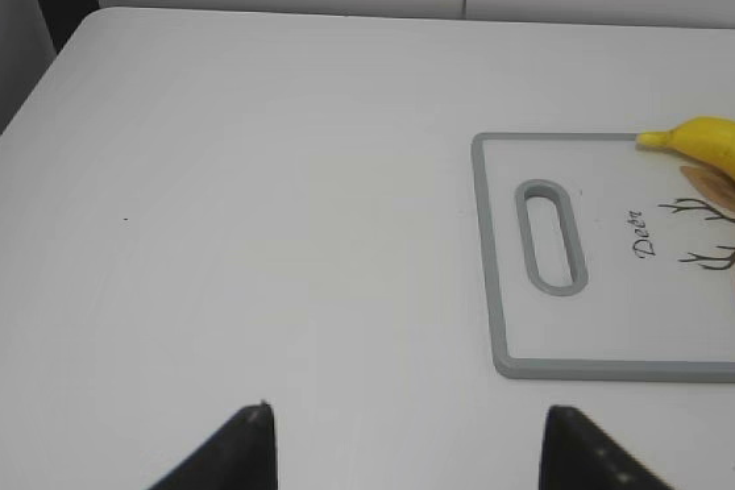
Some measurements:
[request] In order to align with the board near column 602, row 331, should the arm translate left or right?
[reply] right
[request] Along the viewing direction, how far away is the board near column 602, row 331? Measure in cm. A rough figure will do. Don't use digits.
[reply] forty-one centimetres
